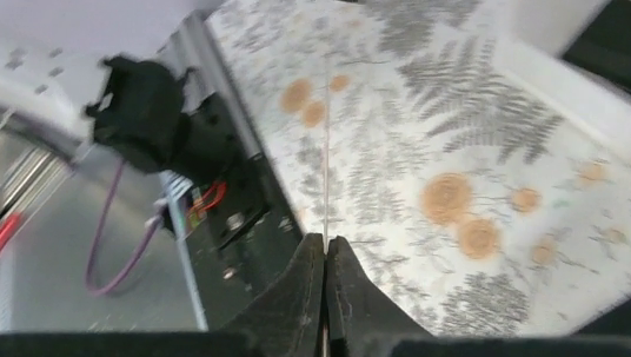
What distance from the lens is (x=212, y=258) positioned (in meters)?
0.498

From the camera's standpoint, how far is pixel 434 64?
42.4 centimetres

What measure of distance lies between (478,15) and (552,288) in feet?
0.754

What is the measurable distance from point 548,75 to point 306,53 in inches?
11.17

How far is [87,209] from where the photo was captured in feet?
2.339

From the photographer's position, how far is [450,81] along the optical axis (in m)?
0.406

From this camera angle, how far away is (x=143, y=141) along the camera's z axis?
1.459 ft

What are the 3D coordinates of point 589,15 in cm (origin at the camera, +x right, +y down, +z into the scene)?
(18.9, -11.2, 34.5)

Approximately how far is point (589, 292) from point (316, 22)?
1.264ft

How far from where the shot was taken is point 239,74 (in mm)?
604

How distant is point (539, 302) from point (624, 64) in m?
0.160

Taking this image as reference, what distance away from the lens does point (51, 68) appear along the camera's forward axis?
42.0 cm

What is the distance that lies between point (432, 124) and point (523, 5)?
114 millimetres

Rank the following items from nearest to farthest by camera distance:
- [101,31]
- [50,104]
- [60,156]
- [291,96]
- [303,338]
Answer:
[303,338] < [50,104] < [291,96] < [101,31] < [60,156]

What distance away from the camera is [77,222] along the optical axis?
2.358 feet

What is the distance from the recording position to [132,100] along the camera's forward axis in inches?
17.35

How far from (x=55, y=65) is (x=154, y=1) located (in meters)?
0.337

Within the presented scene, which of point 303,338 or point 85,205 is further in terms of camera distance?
point 85,205

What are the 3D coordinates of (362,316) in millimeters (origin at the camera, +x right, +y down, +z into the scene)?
(8, 23, 85)

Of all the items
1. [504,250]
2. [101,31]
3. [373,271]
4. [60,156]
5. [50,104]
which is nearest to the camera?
[504,250]

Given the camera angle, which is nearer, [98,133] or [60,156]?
[98,133]

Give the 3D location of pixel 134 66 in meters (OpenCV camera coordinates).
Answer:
(-0.159, -0.098, 0.453)
